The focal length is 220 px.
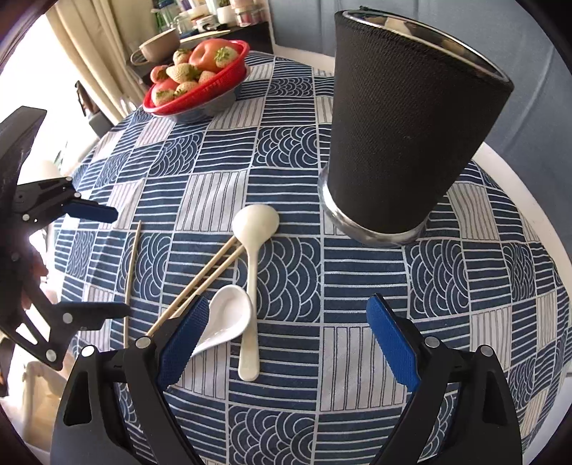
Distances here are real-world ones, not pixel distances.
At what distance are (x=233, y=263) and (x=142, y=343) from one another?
4.87 inches

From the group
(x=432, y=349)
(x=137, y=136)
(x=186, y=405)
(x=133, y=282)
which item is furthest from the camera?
(x=137, y=136)

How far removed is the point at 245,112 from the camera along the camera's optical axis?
0.889ft

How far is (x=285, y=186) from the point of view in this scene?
0.213 metres

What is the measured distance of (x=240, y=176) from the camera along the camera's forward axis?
22.2cm

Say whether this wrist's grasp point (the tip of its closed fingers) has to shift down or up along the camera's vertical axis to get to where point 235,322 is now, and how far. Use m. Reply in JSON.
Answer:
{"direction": "down", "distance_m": 0.025}

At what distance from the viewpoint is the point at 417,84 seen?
0.197ft

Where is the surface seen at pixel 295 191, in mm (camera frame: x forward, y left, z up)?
(209, -9, 44)

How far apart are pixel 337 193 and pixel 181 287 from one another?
16.0 cm

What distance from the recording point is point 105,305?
0.102m

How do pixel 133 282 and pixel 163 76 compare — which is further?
pixel 163 76

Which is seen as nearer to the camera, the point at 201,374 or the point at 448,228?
the point at 201,374

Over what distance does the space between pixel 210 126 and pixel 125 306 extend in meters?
0.248

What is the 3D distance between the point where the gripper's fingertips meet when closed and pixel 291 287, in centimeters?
4.5

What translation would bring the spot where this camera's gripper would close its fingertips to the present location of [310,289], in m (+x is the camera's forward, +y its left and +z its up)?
(0.042, -0.019, -0.005)

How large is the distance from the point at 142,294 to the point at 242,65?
29.8 cm

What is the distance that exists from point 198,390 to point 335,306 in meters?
0.138

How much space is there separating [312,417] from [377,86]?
215 millimetres

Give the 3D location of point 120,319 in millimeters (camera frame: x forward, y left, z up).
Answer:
(172, 174, -87)

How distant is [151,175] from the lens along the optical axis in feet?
0.799

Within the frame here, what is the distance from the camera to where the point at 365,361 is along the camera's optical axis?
14.3 cm

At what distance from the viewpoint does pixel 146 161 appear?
10.09 inches

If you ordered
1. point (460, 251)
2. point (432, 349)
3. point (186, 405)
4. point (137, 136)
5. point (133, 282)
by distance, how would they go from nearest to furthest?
point (432, 349) → point (186, 405) → point (460, 251) → point (133, 282) → point (137, 136)

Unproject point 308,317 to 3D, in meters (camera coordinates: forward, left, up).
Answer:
(0.163, -0.018, -0.062)

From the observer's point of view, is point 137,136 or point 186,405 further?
point 137,136

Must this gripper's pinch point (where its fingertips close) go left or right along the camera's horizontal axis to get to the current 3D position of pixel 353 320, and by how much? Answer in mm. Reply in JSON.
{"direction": "right", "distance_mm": 52}

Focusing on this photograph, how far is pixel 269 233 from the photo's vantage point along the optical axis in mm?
181
